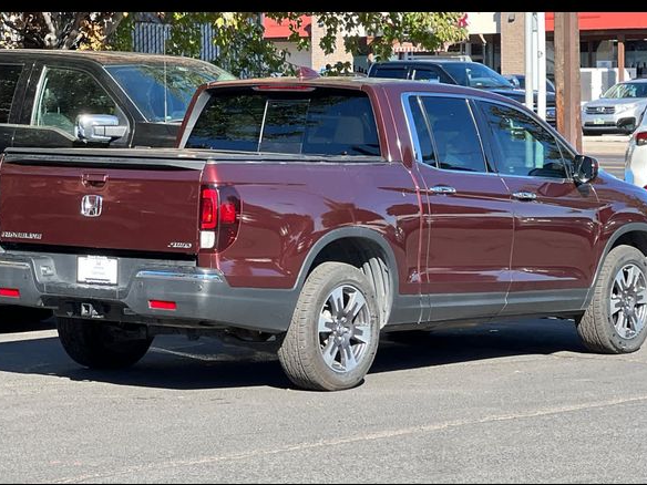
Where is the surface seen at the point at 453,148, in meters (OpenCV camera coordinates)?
(0.82, -0.59, 9.25)

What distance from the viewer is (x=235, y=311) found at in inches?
307

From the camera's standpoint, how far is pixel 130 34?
20261 millimetres

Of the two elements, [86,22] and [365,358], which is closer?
[365,358]

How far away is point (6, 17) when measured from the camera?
1887 cm

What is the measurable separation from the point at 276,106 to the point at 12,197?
182cm

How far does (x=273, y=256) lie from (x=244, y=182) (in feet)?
1.47

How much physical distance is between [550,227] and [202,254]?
112 inches

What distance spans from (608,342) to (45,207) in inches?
160

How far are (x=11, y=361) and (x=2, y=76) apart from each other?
4.54 meters

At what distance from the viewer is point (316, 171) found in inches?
323

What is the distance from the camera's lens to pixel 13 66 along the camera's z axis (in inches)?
524

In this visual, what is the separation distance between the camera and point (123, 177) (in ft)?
26.2

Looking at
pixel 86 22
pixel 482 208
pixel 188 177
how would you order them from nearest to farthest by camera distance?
pixel 188 177
pixel 482 208
pixel 86 22

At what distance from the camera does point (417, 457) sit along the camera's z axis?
21.9ft

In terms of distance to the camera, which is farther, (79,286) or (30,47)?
(30,47)

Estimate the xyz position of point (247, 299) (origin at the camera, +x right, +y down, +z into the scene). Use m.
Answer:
(-0.41, 0.31, 7.85)

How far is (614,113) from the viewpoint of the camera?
41.1 meters

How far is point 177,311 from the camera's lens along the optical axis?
25.5 ft

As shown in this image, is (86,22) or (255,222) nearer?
(255,222)

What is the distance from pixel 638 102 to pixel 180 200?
114 ft

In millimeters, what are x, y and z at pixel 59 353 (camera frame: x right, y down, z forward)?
(-1787, 753, 9927)

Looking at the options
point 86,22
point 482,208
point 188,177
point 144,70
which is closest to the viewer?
point 188,177
